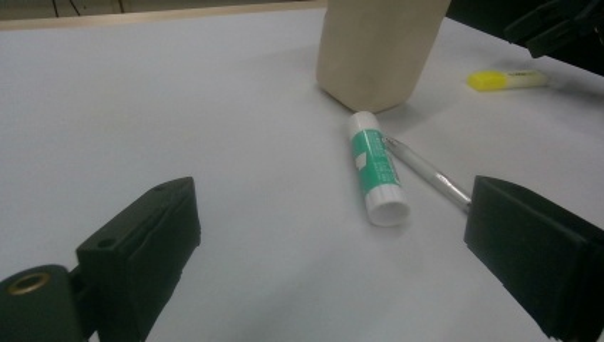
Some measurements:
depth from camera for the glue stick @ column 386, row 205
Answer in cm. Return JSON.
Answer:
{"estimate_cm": 18.3}
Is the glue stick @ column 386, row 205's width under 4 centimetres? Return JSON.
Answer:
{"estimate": true}
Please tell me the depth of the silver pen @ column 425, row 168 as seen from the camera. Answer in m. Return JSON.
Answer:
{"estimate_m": 0.233}
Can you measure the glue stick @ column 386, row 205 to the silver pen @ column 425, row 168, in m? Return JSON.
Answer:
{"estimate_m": 0.069}
